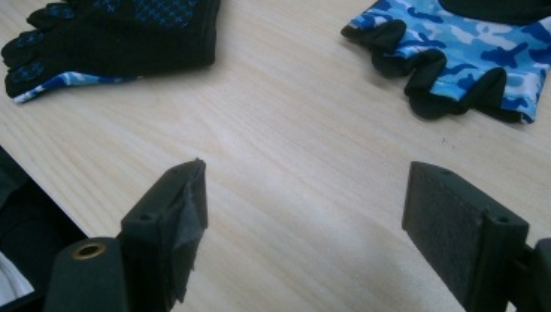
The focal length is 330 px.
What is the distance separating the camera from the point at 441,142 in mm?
140

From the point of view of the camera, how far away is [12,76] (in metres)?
0.167

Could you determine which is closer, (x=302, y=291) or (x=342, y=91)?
(x=302, y=291)

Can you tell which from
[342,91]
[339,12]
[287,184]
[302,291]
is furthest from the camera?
[339,12]

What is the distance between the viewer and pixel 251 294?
11.7 centimetres

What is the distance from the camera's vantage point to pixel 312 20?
180 mm

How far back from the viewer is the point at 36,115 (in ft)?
0.546

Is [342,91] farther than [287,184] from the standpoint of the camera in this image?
Yes

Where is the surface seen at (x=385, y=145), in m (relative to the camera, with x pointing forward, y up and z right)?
(0.141, 0.004, 0.048)

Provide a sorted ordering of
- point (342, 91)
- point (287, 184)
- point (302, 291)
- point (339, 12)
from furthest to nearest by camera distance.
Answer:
point (339, 12) → point (342, 91) → point (287, 184) → point (302, 291)

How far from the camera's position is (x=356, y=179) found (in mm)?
135

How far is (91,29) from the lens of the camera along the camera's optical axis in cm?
17.4

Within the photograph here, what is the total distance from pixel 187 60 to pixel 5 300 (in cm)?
20.0

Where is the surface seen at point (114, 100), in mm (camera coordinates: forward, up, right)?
(166, 28, -83)

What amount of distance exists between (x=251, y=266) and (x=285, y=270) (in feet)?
0.043

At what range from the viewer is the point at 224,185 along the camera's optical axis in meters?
0.139

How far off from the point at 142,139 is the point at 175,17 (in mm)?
71

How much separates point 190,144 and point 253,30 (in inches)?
3.00

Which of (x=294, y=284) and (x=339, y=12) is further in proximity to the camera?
(x=339, y=12)

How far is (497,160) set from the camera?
0.134 meters

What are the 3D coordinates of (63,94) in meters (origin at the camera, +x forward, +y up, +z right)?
(0.171, 0.033, -0.113)

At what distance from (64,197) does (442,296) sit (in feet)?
0.519

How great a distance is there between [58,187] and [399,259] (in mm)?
148
